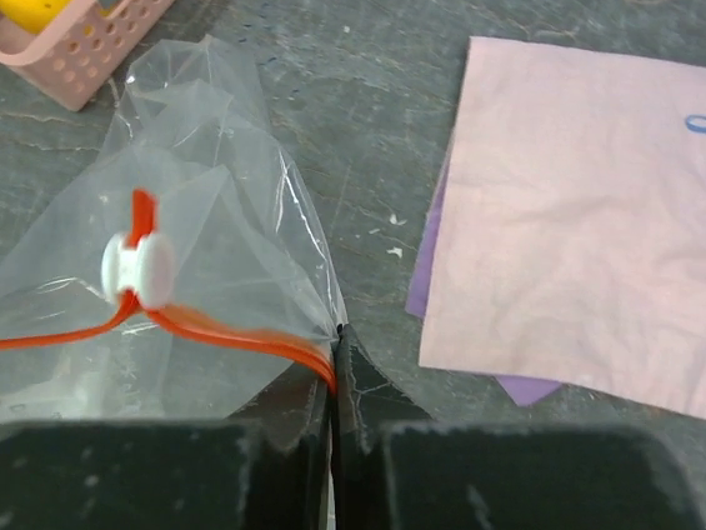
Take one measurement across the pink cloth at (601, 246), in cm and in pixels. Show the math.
Actual size ≈ 25.8 cm
Endpoints: (579, 384), (632, 58)
Size in pixels = sqrt((632 - 579)^2 + (384 - 58)^2) = 330 px
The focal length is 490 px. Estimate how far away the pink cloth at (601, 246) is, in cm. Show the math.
Depth = focal length * actual size / size in pixels = 490 * 25.8 / 330 = 38.3 cm
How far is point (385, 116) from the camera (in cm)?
38.0
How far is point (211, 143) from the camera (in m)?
0.361
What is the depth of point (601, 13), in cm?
40.7
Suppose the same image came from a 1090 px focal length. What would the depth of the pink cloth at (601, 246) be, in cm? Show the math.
Depth = focal length * actual size / size in pixels = 1090 * 25.8 / 330 = 85.2 cm
